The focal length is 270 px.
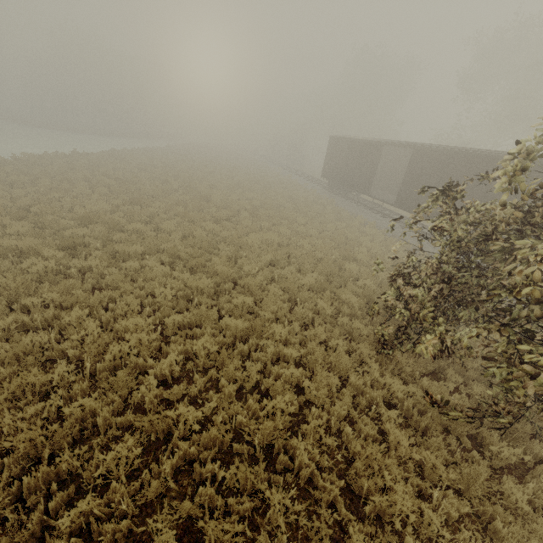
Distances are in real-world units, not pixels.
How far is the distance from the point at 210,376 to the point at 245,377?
848 mm

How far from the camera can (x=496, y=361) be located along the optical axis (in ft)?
14.6

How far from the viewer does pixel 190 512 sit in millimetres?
3656

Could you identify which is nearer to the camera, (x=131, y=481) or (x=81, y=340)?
(x=131, y=481)

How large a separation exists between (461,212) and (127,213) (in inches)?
506

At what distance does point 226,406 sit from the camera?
204 inches

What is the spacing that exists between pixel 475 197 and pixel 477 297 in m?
10.5

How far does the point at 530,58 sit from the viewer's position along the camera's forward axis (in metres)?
26.3

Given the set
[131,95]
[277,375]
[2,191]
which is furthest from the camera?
[131,95]

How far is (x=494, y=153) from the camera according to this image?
12344mm

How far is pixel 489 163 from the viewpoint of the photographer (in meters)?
12.4

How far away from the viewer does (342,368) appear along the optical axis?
20.6ft

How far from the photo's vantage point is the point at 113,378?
196 inches

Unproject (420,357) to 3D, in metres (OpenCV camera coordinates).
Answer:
(3.81, 2.21, 6.95)

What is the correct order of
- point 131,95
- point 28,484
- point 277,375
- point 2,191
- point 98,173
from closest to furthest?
point 28,484
point 277,375
point 2,191
point 98,173
point 131,95

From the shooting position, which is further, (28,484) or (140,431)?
(140,431)

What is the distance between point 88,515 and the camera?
11.4 ft

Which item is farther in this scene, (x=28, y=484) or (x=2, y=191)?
(x=2, y=191)

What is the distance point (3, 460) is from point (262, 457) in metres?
3.64

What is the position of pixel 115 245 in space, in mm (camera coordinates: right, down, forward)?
(-5273, -876, 9195)
